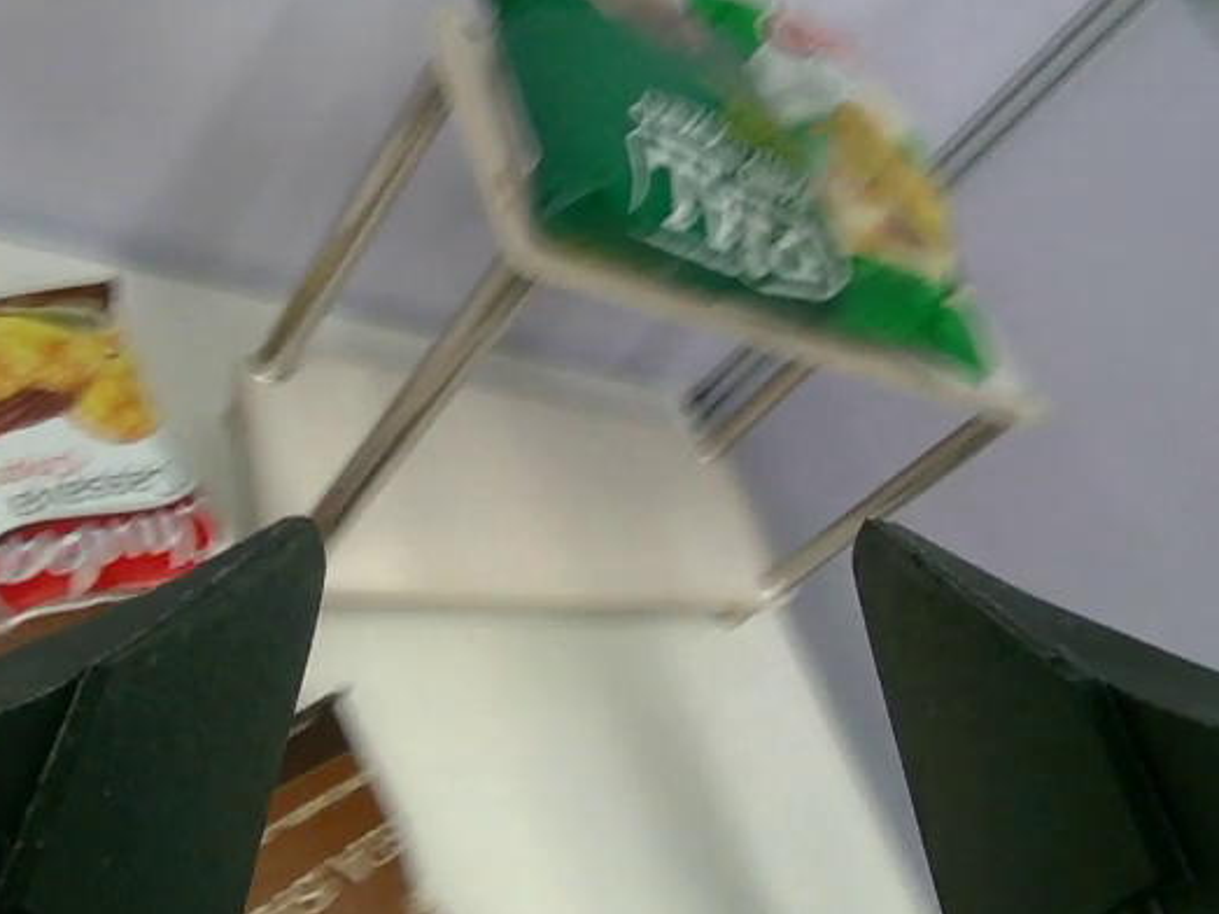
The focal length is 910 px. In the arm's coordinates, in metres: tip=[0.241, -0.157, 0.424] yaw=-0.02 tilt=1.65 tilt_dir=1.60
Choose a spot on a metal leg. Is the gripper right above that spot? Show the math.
Metal leg: pixel (425, 110)
Spot straight below the gripper: below the picture
Gap right in the picture ≈ -0.026 m
Gap up in the picture ≈ 0.391 m
Picture right, in the arm's axes = (cos(yaw), sin(yaw)) = (cos(-0.02), sin(-0.02)) = (1.000, -0.020)
Picture up, in the arm's axes = (-sin(yaw), cos(yaw)) = (0.020, 1.000)
Move = gap right × picture right + gap up × picture up = -0.026 × (1.000, -0.020) + 0.391 × (0.020, 1.000) = (-0.018, 0.392) m
Goal = tip + move = (0.241, -0.157) + (-0.018, 0.392) = (0.223, 0.235) m
Distance to move = √((-0.018)² + 0.392²) = 0.392 m
Lined up (within 0.02 m)? 0.392 ≥ 0.02, so no
